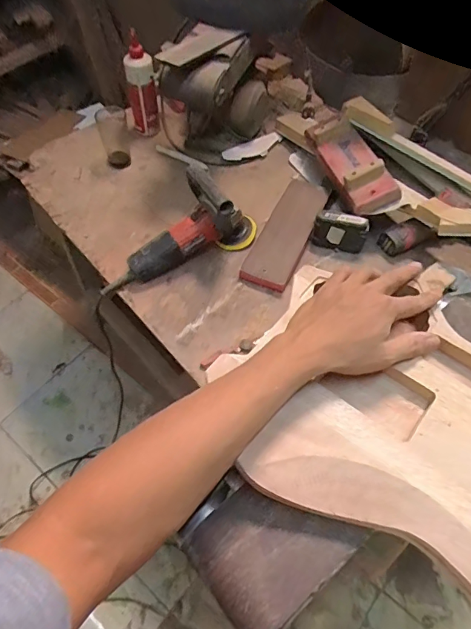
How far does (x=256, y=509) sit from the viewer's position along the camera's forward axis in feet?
1.299

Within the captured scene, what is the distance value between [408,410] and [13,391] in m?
1.483

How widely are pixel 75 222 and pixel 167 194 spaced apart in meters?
0.228

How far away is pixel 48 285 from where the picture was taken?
1772 millimetres

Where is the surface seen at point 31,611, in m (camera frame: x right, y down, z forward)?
(-0.106, 0.154, 0.227)

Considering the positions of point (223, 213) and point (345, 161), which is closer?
point (223, 213)

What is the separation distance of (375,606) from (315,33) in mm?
1469

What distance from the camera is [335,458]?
0.378 meters

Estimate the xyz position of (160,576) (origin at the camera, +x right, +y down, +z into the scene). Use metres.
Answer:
(-0.203, 0.707, 1.182)

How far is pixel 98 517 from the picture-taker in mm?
288

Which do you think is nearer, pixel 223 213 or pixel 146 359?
pixel 223 213

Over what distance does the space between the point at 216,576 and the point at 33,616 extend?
17.8 cm

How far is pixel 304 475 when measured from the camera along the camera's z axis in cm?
37.6

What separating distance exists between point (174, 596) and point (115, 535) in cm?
106.3

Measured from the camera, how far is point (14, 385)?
1547mm

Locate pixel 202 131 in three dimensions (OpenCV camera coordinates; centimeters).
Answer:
(-8.0, -44.1, 105.8)

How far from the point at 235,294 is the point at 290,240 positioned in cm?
16.1

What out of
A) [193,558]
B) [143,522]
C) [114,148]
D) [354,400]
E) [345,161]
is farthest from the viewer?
[114,148]

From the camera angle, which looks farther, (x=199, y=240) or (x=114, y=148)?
(x=114, y=148)

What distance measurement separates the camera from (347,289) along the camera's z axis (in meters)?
0.436

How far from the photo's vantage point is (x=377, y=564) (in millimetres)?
592

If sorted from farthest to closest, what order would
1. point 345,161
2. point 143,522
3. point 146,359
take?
point 146,359, point 345,161, point 143,522

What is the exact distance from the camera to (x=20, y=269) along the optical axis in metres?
1.880
